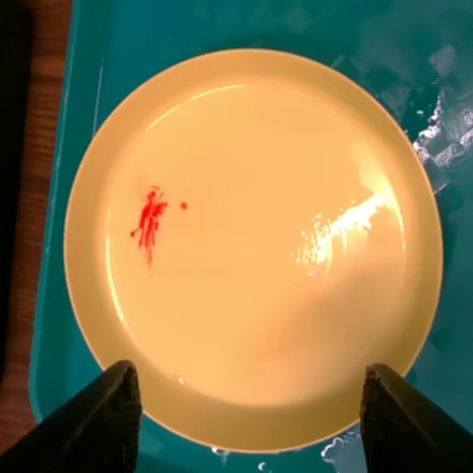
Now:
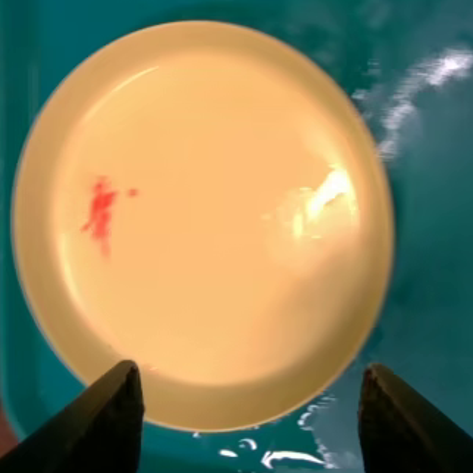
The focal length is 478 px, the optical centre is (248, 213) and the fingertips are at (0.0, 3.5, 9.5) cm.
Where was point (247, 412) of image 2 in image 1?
[268, 436]
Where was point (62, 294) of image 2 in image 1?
[101, 293]
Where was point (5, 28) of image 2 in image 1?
[81, 34]
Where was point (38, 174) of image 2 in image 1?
[95, 176]
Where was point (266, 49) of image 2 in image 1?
[332, 82]
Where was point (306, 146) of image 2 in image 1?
[359, 174]
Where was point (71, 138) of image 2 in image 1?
[129, 146]
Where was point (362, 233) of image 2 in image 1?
[407, 269]
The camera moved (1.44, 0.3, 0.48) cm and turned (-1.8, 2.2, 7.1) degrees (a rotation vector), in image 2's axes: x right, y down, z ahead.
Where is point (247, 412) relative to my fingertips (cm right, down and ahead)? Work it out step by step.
Match in image 1: (268, 436)
Lens distortion: small
With the camera's turn undone = (268, 436) rotated by (1.8, -2.2, -7.1) degrees = (276, 415)
Shift in x = 276 - 247 = 29 px
Pixels from centre = 276 - 248 = 28 px
Depth = (focal length × move right - pixels from centre × move ahead) / shift = (478 × 1.44 - 28 × 0.48) / 29 = (688.32 - 13.44) / 29 = 674.88 / 29 = 23.3 cm
Right of the camera = (x - centre x) × depth / focal length = (247 - 248) × 23.3 / 478 = 0.0 cm
Down from the camera = (y - centre y) × depth / focal length = (412 - 213) × 23.3 / 478 = 9.7 cm
From the fingertips = (right, down, depth) - fingertips = (0.0, 9.7, 23.3) - (0.0, 3.5, 9.5) = (0.0, 6.2, 13.8) cm
Between the fingers? no
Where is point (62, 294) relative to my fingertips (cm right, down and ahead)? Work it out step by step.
Match in image 1: (101, 293)
Lens distortion: small
With the camera's turn undone = (101, 293) rotated by (1.8, -2.2, -7.1) degrees = (92, 297)
Shift in x = 92 - 62 = 30 px
Pixels from centre = 92 - 248 = -156 px
Depth = (focal length × move right - pixels from centre × move ahead) / shift = (478 × 1.44 - (-156) × 0.48) / 30 = (688.32 - (-74.88)) / 30 = 763.2 / 30 = 25.4 cm
Right of the camera = (x - centre x) × depth / focal length = (62 - 248) × 25.4 / 478 = -9.9 cm
Down from the camera = (y - centre y) × depth / focal length = (294 - 213) × 25.4 / 478 = 4.3 cm
From the fingertips = (right, down, depth) - fingertips = (-9.9, 4.3, 25.4) - (0.0, 3.5, 9.5) = (-9.9, 0.8, 15.9) cm
Between the fingers? no
